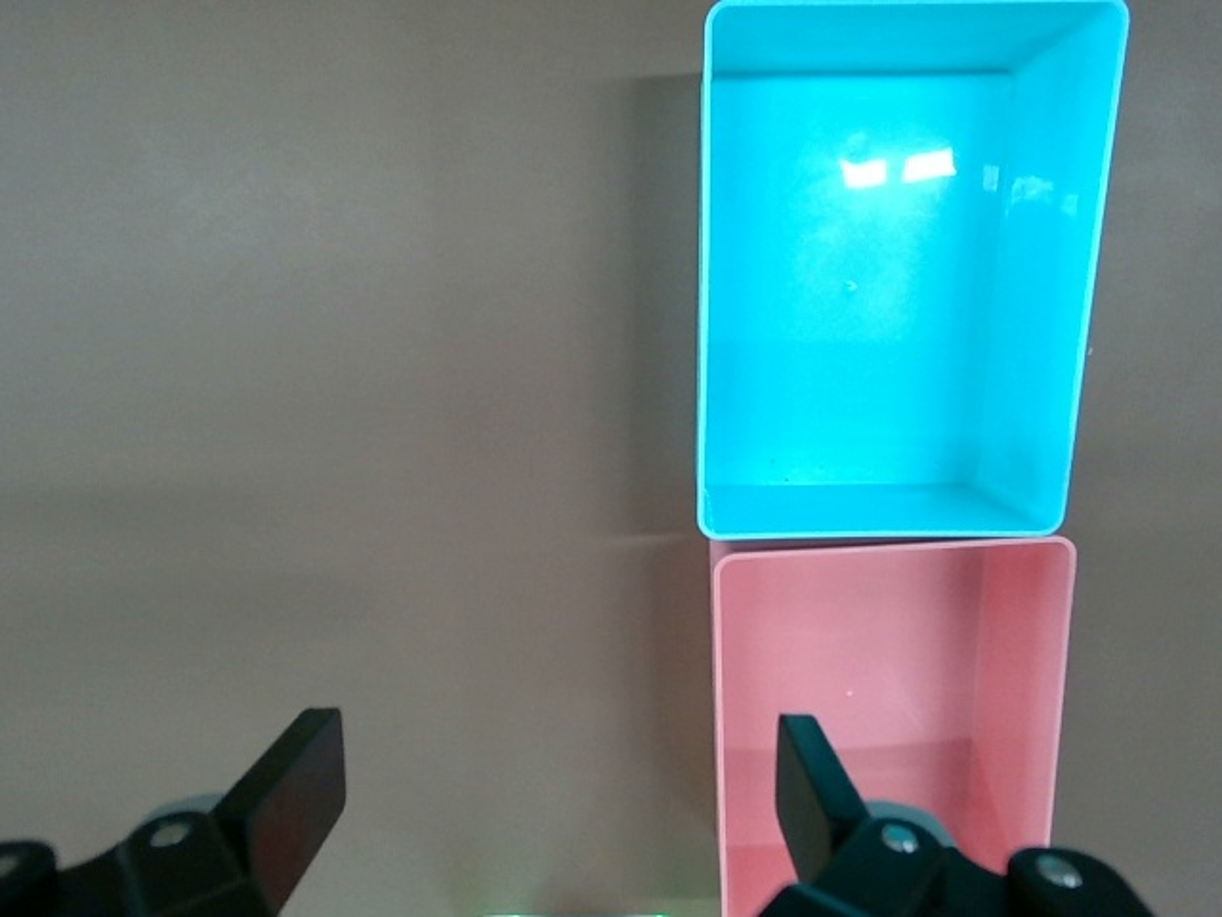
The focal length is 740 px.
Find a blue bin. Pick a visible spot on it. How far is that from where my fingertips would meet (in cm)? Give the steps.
Where the fingertips would meet: pixel (567, 730), depth ≈ 16.4 cm
Blue bin: pixel (909, 153), depth ≈ 52.6 cm
Ahead = object depth - fingertip depth = 52.6 - 16.4 = 36.2 cm
Right of the fingertips ≈ 22.2 cm
Down from the fingertips ≈ -28.0 cm
Distance = sqrt(ahead^2 + right^2 + down^2) = sqrt(36.2^2 + 22.2^2 + (-28.0)^2) = 50.9 cm
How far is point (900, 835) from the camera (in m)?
0.103
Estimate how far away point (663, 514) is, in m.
0.583
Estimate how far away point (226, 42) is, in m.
0.510
